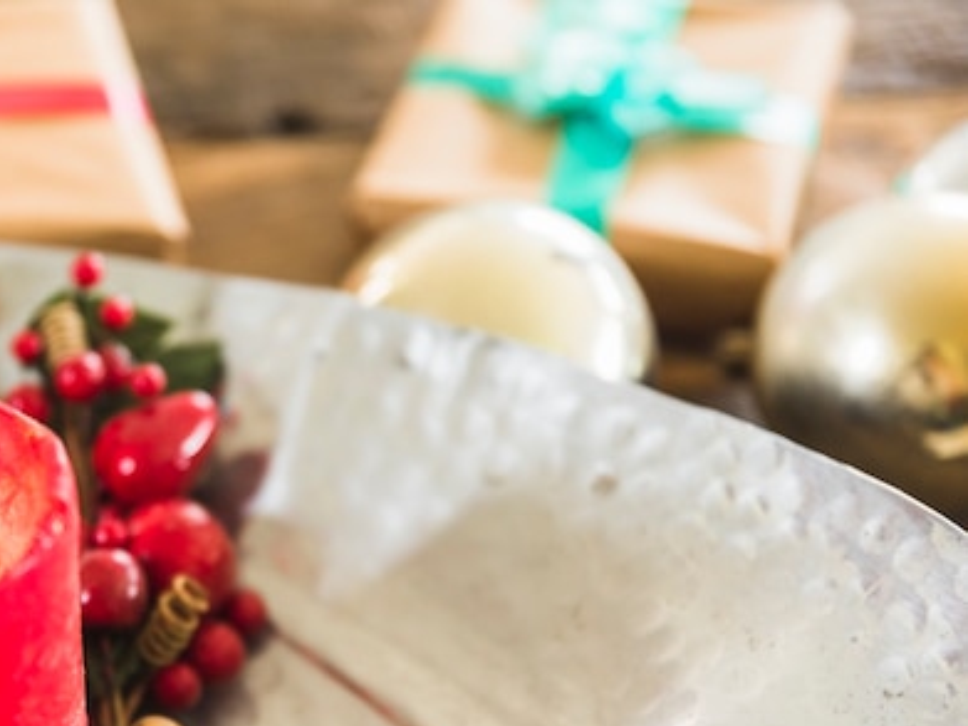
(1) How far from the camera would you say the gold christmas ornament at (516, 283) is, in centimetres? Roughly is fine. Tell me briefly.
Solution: Its depth is about 62 centimeters.
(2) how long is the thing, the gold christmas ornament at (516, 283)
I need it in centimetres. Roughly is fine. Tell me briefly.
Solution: close to 7 centimeters
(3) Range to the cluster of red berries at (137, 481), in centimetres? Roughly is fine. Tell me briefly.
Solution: Estimated at 55 centimeters.
